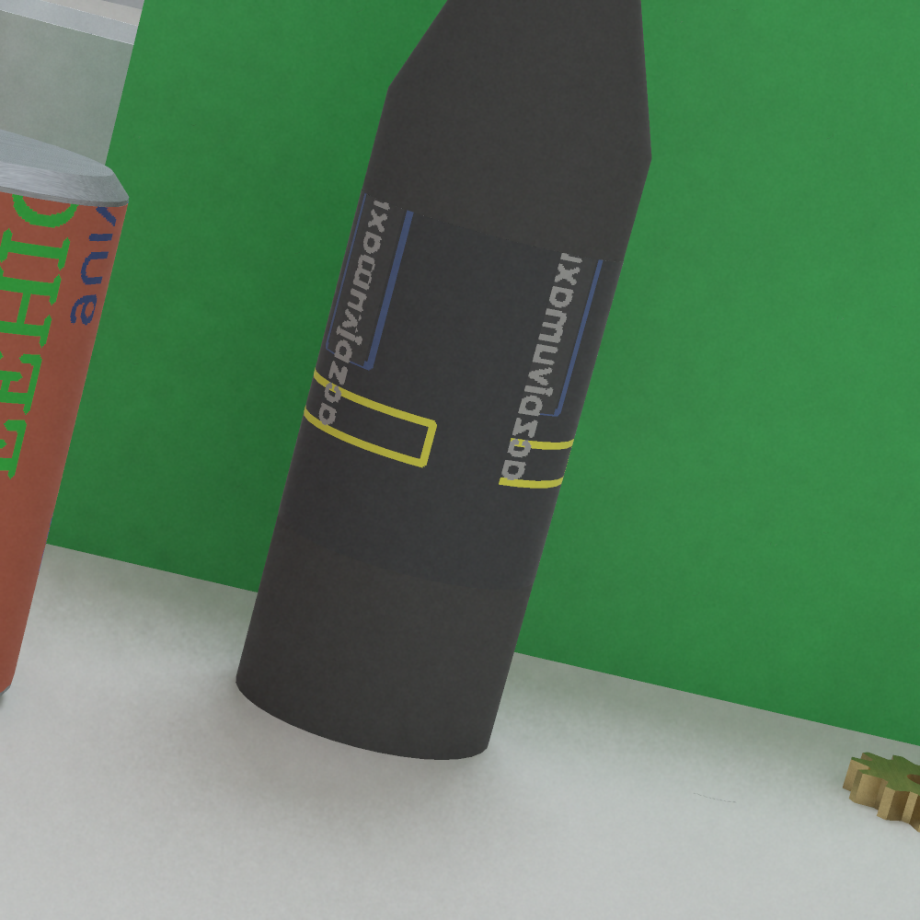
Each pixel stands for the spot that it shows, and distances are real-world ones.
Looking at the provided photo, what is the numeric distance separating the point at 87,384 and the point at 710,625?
17.6cm

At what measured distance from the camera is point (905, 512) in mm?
651

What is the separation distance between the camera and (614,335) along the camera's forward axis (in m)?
0.633

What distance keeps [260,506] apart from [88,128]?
0.329m

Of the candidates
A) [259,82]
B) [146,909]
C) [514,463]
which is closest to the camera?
[146,909]

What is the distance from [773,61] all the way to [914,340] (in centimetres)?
8.3

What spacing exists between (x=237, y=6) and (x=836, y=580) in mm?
218

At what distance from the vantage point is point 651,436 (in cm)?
63.9

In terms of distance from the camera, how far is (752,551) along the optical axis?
2.128 feet

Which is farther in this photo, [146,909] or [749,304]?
[749,304]

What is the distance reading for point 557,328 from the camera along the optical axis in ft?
1.705

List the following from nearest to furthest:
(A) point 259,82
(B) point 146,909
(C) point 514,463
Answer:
(B) point 146,909
(C) point 514,463
(A) point 259,82

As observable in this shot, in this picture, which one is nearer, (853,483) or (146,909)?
(146,909)

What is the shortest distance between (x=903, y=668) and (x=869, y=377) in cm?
8.1

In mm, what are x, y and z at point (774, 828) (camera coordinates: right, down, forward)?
(71, 84, 554)

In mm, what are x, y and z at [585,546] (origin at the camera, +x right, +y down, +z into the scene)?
(33, 23, 644)

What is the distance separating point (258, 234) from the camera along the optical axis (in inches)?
24.35

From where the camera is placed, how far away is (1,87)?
2.987 feet

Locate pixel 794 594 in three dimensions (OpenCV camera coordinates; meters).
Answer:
(0.089, 0.036, 0.652)

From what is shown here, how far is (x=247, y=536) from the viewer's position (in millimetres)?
634

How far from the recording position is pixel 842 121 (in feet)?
2.058

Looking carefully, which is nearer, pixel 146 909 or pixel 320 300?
pixel 146 909

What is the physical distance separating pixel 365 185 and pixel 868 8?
16.4 centimetres
